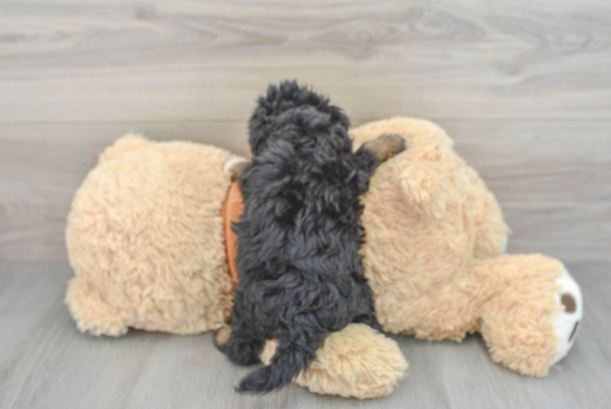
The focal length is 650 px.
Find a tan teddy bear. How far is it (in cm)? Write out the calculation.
Pixel: (403, 253)
Endpoints: (66, 230), (578, 290)
Span in the image = sqrt((578 - 66)^2 + (290 - 230)^2) = 516 px
Real span: about 54.2 cm
Distance from the camera = focal length * real span / span in the image = 650 * 54.2 / 516 = 68.3 cm
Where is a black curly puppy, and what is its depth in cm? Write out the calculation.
Pixel: (300, 233)
Endpoints: (280, 386), (315, 93)
Span in the image = sqrt((315 - 280)^2 + (386 - 93)^2) = 295 px
Real span: about 27.3 cm
Distance from the camera = focal length * real span / span in the image = 650 * 27.3 / 295 = 60.2 cm
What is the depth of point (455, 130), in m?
0.784
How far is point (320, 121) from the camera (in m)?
0.610
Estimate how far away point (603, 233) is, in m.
0.838
